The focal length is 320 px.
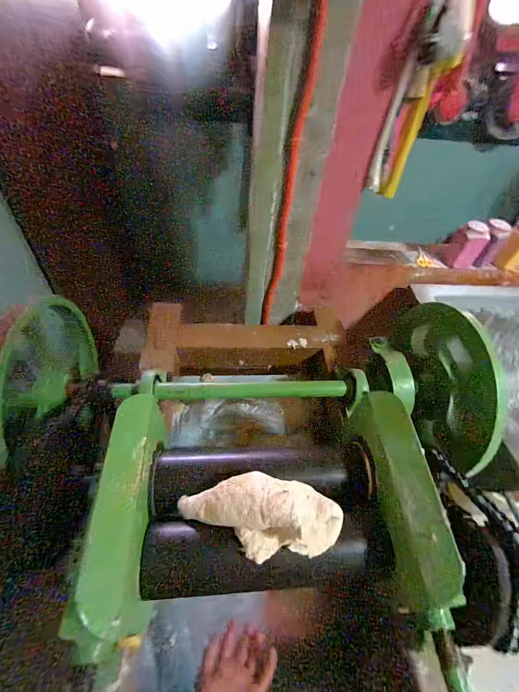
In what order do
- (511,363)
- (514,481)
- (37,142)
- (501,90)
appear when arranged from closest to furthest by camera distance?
(514,481), (37,142), (511,363), (501,90)

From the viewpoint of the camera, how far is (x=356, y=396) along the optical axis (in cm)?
79.9

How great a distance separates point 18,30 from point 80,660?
5.109 feet

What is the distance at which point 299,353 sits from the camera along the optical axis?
1015mm

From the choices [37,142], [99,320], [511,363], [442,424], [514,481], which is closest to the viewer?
[514,481]

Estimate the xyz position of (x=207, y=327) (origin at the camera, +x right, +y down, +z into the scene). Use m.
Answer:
(-0.181, -0.063, 1.108)

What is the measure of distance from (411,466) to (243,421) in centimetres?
60.4

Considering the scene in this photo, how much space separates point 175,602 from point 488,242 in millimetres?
1389

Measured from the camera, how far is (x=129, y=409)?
564 millimetres

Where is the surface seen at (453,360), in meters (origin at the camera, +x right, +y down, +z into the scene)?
(0.481, 0.037, 0.790)

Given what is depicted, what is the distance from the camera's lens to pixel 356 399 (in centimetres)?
79.8

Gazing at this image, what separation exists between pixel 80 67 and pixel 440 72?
1308mm

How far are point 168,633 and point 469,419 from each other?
0.875m

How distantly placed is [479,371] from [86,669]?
34.57 inches

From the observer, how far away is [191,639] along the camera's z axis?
2.538 ft

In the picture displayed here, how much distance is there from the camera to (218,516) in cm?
52.4

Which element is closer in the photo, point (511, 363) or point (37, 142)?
point (37, 142)

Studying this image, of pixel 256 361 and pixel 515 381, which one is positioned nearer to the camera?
pixel 256 361

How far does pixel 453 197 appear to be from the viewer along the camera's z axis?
187.9 cm

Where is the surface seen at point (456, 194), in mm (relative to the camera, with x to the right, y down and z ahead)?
(1160, -891, 1870)

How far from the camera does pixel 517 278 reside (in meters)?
1.159

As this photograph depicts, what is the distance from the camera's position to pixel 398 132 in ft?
4.197

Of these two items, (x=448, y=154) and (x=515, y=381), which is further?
(x=448, y=154)
